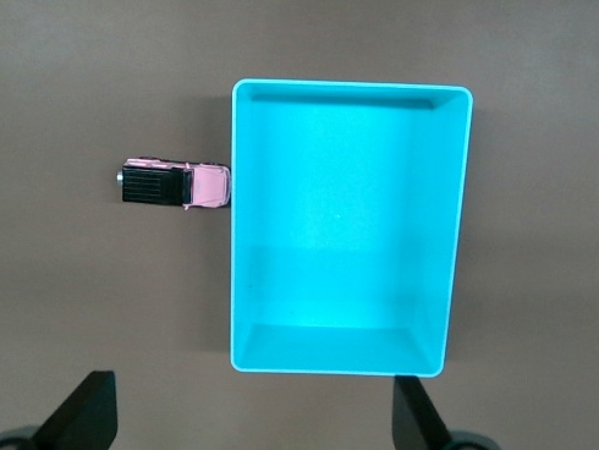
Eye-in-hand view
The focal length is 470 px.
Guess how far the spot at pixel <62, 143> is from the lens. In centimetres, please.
57.7cm
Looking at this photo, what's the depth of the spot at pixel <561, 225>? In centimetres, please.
61.1cm
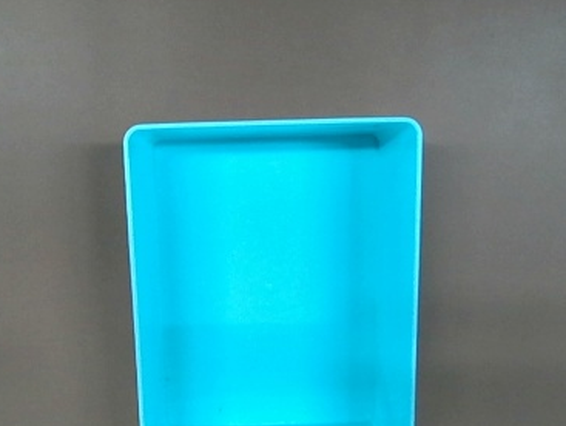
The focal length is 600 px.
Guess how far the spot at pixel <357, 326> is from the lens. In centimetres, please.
61.3cm
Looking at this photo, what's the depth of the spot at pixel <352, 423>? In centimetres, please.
62.5cm
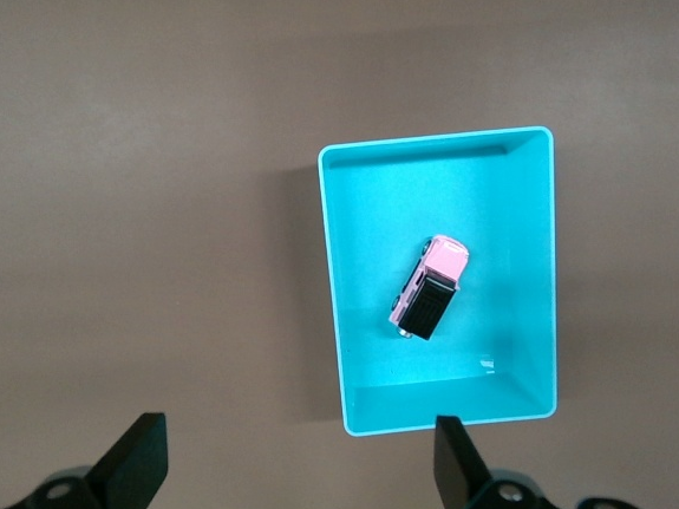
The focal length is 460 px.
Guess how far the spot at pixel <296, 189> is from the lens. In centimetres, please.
57.1cm
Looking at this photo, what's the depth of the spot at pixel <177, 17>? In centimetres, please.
54.0cm
